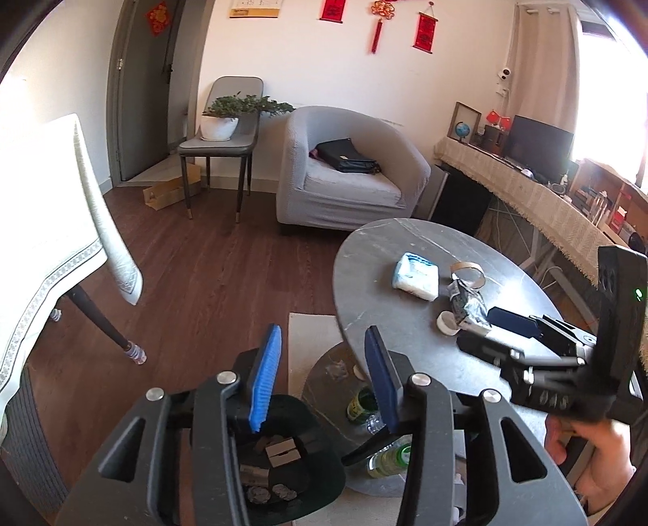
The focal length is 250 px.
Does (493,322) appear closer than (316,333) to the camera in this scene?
Yes

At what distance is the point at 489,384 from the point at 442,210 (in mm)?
1595

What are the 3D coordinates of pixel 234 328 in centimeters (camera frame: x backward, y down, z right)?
(-80.8, 20.8, -30.4)

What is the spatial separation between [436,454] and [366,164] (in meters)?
1.348

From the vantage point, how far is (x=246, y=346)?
0.765m

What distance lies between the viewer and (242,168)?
1.164 m

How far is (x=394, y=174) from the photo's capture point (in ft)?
3.990

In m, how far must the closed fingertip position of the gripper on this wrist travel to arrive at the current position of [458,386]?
0.177

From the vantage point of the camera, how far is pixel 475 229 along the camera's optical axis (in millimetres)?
1640

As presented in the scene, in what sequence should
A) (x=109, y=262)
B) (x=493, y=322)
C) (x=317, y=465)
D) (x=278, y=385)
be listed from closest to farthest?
(x=493, y=322) < (x=109, y=262) < (x=317, y=465) < (x=278, y=385)

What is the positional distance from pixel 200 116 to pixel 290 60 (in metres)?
0.696

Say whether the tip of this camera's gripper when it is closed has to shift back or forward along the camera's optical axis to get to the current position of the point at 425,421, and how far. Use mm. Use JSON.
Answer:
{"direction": "back", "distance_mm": 76}

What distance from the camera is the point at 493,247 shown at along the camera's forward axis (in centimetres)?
149.7

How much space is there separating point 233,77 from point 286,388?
169.2cm

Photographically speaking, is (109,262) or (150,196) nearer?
(109,262)

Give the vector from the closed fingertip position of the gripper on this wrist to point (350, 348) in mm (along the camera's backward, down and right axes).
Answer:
(-97, 42, 27)

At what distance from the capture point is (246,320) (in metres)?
0.846

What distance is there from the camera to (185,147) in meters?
1.031

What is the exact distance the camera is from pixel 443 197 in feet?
4.921

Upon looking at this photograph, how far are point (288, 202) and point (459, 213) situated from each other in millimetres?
1218

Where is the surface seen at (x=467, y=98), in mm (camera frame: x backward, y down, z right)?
(-1271, -1235, 1059)

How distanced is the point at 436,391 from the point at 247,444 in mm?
638

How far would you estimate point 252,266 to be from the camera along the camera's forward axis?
3.516ft

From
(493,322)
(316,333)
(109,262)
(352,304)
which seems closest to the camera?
(493,322)

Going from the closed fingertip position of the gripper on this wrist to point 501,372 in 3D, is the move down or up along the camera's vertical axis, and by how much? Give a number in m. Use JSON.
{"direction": "down", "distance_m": 0.030}

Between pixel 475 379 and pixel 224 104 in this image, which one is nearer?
pixel 475 379

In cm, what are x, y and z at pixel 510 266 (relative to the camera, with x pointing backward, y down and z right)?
(-43.7, -0.3, 41.5)
